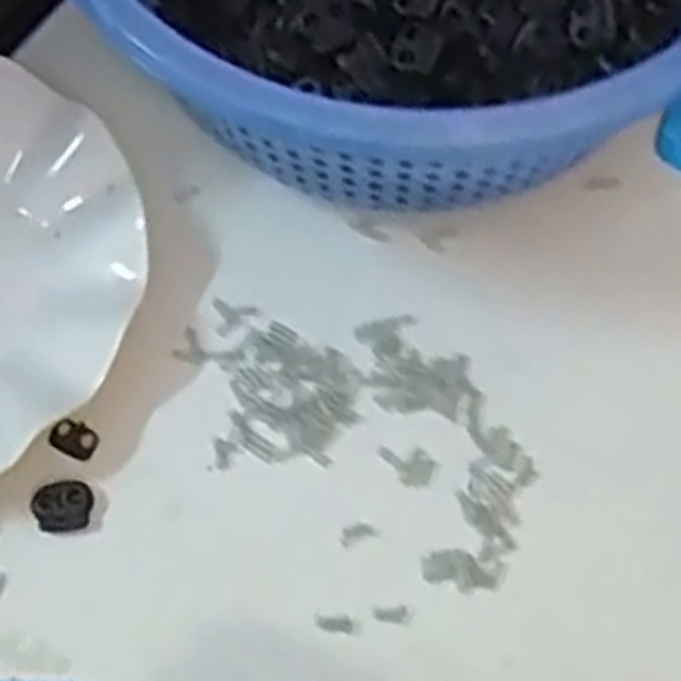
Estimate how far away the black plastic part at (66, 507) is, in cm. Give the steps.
Edge pixels: (30, 506), (95, 506)
Physical span ≈ 2.4 cm
Span in the image = 95 - 30 = 65 px
Focal length ≈ 1160 px
Depth = focal length * physical span / span in the image = 1160 * 2.4 / 65 = 42.8 cm
